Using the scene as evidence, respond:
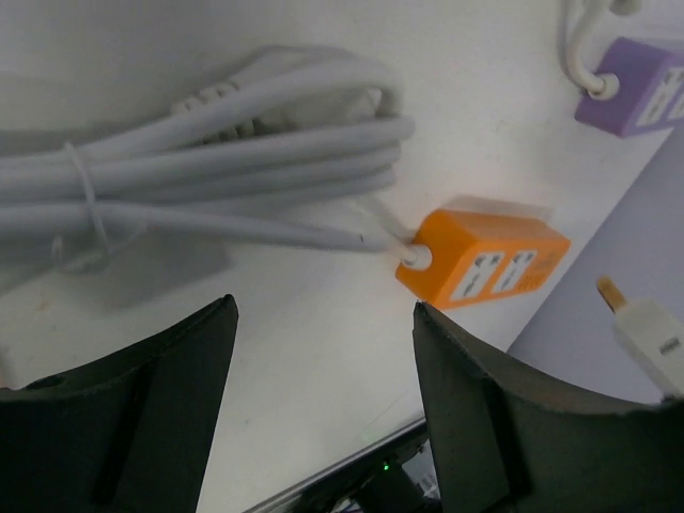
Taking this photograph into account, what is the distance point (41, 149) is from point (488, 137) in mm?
195

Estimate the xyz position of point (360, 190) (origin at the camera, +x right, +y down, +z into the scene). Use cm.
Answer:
(0.6, -2.1, 12.8)

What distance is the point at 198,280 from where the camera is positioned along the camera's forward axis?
0.16 metres

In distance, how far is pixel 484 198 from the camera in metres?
0.26

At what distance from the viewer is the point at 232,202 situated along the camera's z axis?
0.11 metres

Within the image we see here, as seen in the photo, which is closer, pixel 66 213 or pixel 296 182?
pixel 66 213

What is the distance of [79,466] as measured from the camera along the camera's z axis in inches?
2.50

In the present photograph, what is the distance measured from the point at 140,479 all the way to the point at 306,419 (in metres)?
0.23

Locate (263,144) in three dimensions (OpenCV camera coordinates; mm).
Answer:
(-19, -28, 103)

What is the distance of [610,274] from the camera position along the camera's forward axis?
0.53 metres

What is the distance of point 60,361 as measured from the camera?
145 millimetres

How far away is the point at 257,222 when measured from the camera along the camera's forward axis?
11.0 centimetres

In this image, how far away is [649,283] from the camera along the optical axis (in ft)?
1.62

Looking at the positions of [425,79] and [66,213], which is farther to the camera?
[425,79]

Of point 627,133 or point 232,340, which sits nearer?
point 232,340

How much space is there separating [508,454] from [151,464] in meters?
0.07

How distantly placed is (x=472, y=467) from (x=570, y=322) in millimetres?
566
